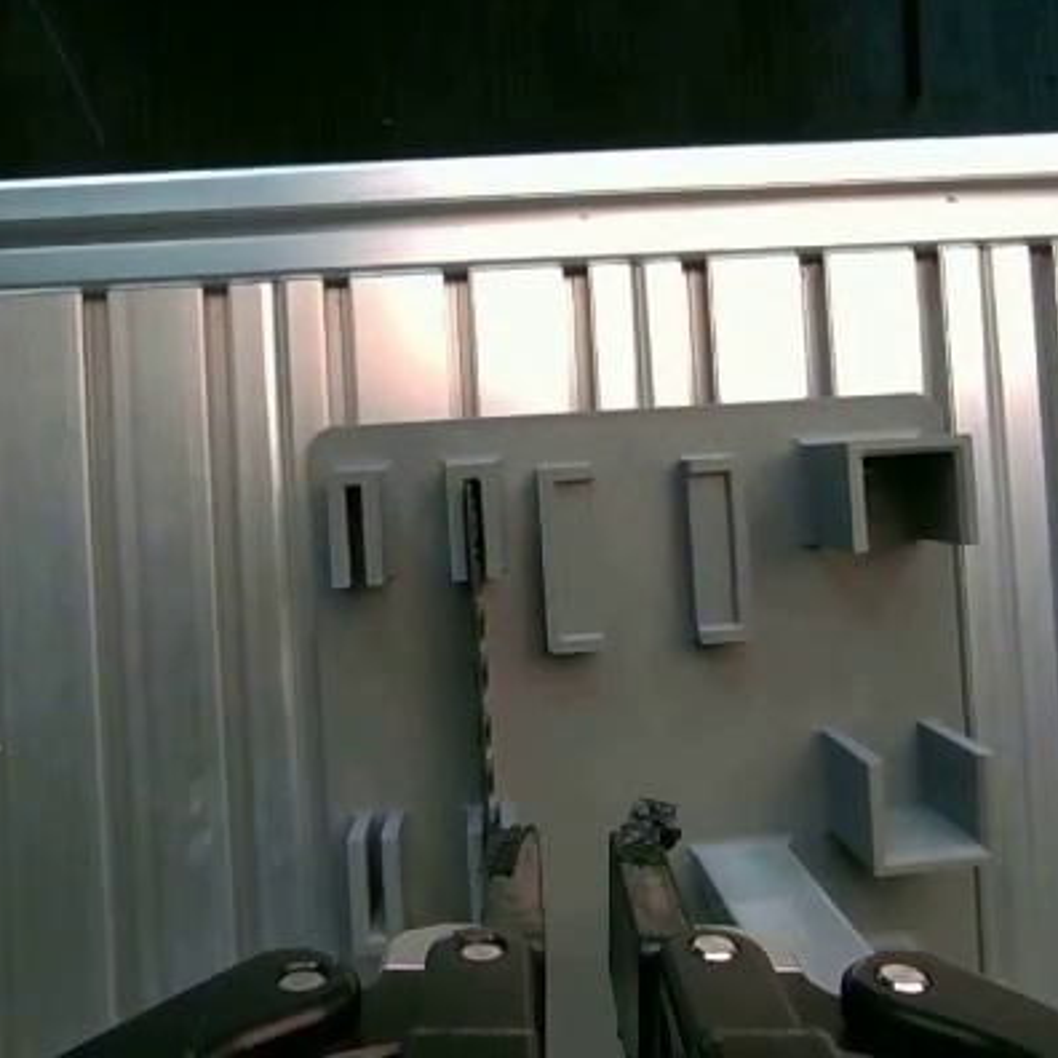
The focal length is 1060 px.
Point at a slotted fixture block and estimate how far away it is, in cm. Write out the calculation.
Location: (933, 832)
Edges: (829, 805), (986, 793)
Size in pixels = √((986 − 829)² + (805 − 793)²) = 157 px
Physical size ≈ 4.7 cm
Distance = focal length × physical size / size in pixels = 1060 × 4.7 / 157 = 31.7 cm
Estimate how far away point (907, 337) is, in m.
0.356
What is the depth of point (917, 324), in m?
0.357
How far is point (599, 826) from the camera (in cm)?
33.9
